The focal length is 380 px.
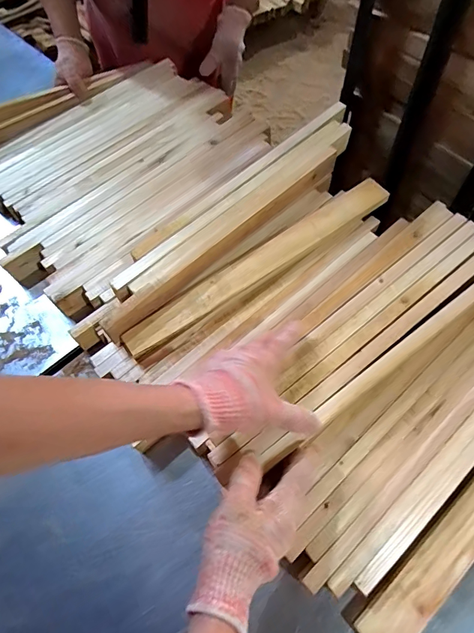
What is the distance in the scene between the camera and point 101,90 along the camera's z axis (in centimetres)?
87.4

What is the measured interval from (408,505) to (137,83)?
3.143 feet

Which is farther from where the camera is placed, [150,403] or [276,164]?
[276,164]

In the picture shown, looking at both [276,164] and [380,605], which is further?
[276,164]

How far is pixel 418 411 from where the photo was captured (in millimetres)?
506

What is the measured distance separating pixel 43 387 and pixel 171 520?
0.299 metres

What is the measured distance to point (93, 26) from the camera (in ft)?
3.146

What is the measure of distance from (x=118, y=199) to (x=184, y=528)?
551 mm

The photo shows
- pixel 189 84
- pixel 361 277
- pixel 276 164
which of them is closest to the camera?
pixel 361 277

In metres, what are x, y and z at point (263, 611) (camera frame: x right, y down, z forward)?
(0.031, 0.343, 0.448)

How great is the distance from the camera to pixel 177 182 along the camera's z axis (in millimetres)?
718

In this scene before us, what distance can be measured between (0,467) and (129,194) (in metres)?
0.535

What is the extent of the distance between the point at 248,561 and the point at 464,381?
36.9cm

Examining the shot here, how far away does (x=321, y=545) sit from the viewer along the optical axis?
440 millimetres

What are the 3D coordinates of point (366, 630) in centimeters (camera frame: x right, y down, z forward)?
(14.4, 34.9, 42.7)

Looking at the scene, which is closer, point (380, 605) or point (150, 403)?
point (150, 403)

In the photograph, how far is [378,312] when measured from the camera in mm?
523

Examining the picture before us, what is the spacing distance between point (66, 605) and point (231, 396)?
340 mm

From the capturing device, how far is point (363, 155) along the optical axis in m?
1.176

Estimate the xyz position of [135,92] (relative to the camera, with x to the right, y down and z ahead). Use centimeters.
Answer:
(-22.3, -49.3, 85.0)

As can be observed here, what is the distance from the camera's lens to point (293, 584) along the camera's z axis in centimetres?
46.1

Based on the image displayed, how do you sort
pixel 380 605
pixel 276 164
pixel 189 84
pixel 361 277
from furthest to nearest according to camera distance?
pixel 189 84, pixel 276 164, pixel 361 277, pixel 380 605

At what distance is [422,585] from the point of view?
43.7 cm
